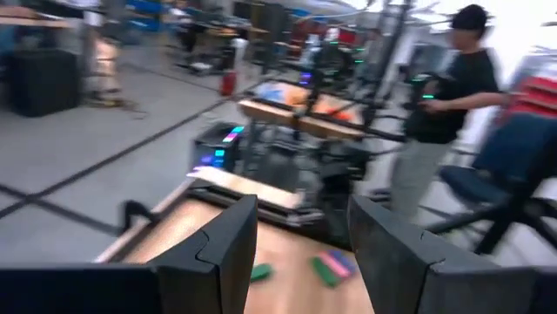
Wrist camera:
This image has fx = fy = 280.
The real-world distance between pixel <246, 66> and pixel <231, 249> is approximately 5.43m.
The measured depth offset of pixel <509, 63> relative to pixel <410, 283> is 3.50m.
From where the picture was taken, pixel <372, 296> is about 0.09m away.
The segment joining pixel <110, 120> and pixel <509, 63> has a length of 4.90m.
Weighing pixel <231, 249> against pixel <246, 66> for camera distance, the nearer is pixel <231, 249>.
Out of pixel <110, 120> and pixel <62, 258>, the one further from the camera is pixel <110, 120>.
